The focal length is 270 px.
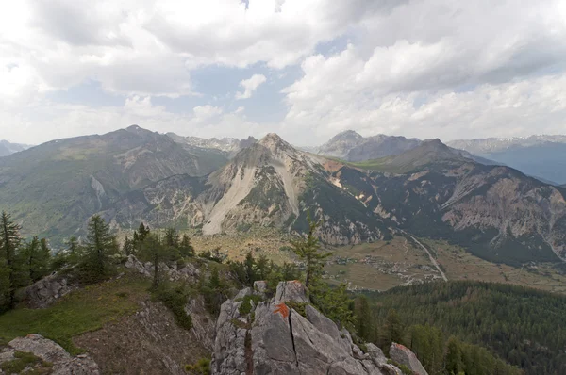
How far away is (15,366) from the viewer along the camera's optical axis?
88.2 ft

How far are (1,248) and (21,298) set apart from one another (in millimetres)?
9789

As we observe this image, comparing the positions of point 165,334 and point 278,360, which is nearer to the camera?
point 278,360

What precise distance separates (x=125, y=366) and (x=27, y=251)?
38.1 metres

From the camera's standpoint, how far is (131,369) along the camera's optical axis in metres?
35.4

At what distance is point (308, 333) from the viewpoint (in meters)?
31.4

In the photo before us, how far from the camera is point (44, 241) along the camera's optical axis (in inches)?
2753

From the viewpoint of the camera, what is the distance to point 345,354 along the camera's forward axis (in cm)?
3225

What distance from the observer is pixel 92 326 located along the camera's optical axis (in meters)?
37.9

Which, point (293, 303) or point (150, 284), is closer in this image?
point (293, 303)

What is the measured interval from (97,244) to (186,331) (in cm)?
2415

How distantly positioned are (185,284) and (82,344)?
35.6m

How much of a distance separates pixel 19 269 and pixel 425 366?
10072cm

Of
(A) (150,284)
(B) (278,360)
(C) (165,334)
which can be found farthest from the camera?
(A) (150,284)

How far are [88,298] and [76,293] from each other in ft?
9.14

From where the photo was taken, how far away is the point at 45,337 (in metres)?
32.7

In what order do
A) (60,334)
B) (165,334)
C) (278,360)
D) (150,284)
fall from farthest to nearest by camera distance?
(150,284)
(165,334)
(60,334)
(278,360)

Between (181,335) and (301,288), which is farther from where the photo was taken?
(181,335)

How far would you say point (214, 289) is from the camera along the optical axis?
220ft

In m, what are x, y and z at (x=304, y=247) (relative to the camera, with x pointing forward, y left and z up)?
(37.56, -2.91, -8.21)

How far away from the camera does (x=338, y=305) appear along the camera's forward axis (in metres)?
41.3

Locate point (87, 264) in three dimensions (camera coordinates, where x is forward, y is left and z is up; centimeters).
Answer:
(5422, 3872, -1521)

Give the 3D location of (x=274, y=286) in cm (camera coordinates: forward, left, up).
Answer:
(4225, 138, -1534)
